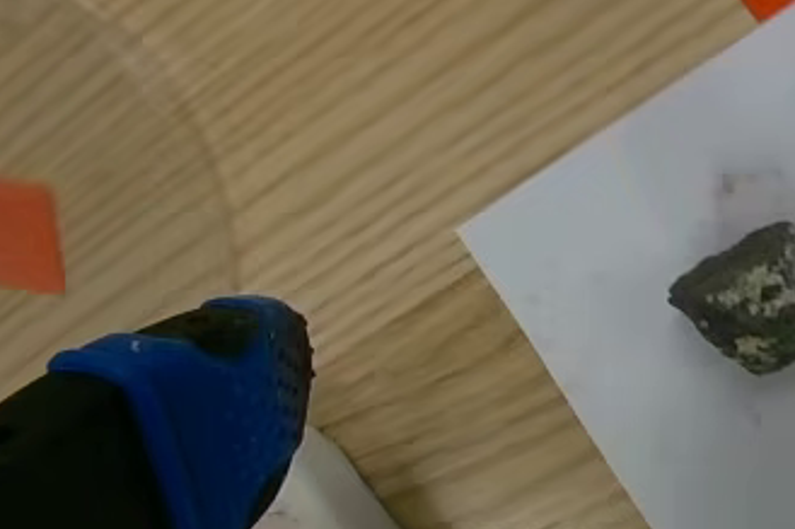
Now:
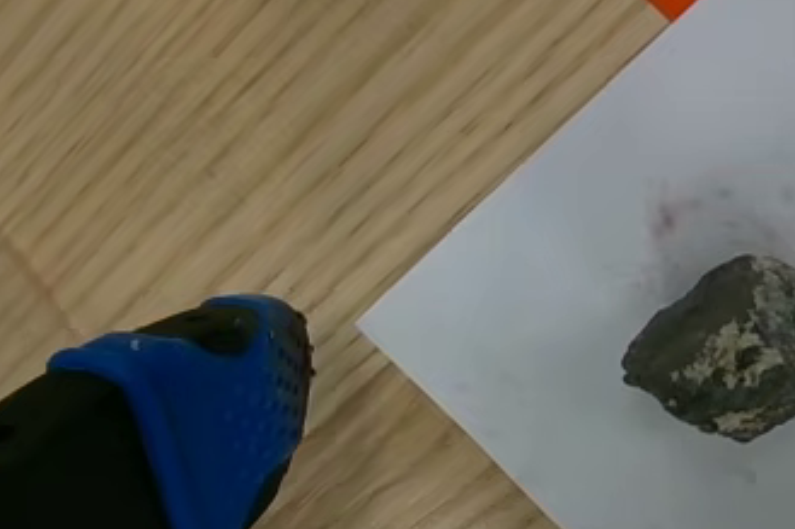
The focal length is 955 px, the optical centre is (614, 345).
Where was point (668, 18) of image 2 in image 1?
[758, 20]
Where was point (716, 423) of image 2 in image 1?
[736, 345]
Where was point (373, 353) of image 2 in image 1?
[465, 257]
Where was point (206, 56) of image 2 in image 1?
out of view
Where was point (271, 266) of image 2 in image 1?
[401, 169]
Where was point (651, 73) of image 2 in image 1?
[736, 63]
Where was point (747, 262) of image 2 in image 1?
[786, 226]
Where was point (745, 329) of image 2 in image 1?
[772, 270]
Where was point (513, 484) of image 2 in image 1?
[558, 391]
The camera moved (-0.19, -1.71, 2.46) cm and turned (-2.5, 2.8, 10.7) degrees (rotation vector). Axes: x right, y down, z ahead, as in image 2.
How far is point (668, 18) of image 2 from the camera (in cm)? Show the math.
In image 1: (758, 20)
Lens distortion: small
With the camera's turn undone = (758, 20) rotated by (2.5, -2.8, -10.7) degrees = (645, -43)
Disparity in y = -43 - 18 = -61 px
Pixels from centre = -43 - 345 = -388 px
Depth = (focal length * move down - pixels from centre * move ahead) / disparity = (955 * (-1.71) - (-388) * 2.46) / (-61) = (-1633.05 - (-954.48)) / (-61) = -678.57 / (-61) = 11.1 cm
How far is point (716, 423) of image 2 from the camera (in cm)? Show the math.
In image 1: (736, 345)
Lens distortion: small
With the camera's turn undone = (736, 345) rotated by (2.5, -2.8, -10.7) degrees = (683, 285)
Disparity in y = 285 - 423 = -138 px
Pixels from centre = 285 - 345 = -60 px
Depth = (focal length * move down - pixels from centre * move ahead) / disparity = (955 * (-1.71) - (-60) * 2.46) / (-138) = (-1633.05 - (-147.6)) / (-138) = -1485.45 / (-138) = 10.8 cm
